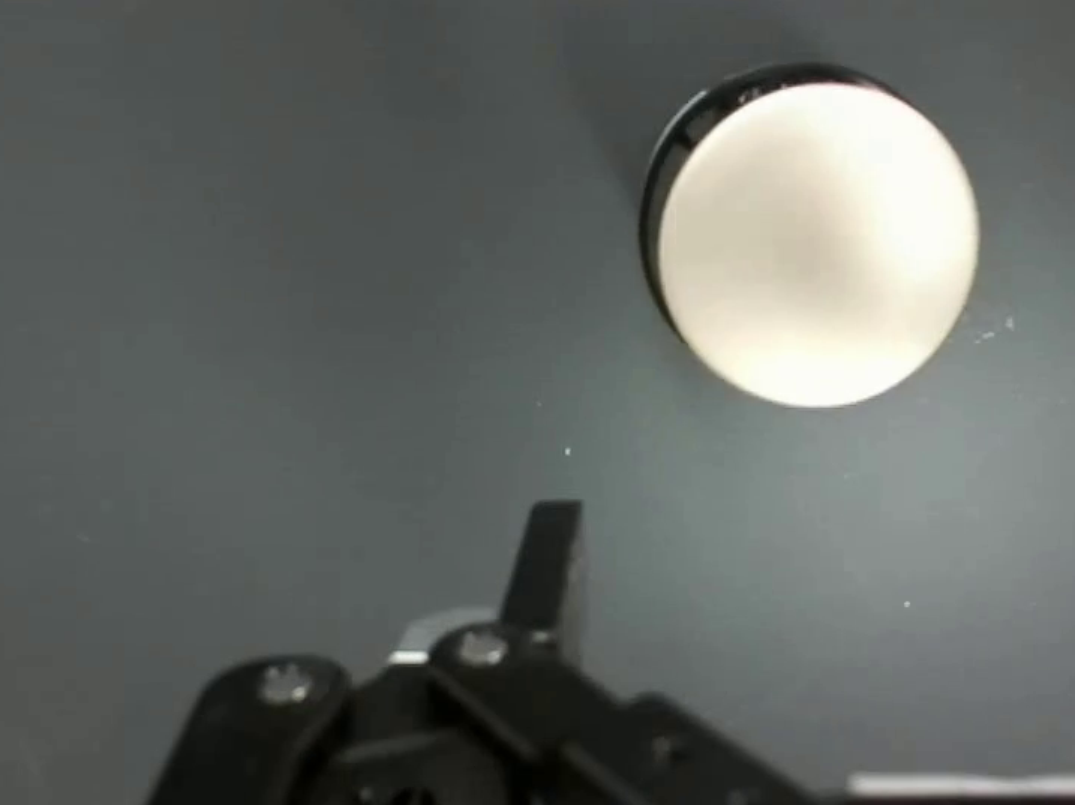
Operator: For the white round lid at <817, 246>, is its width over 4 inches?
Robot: no
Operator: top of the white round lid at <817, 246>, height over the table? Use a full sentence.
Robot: The top of the white round lid at <817, 246> is 4.7 inches above the table.
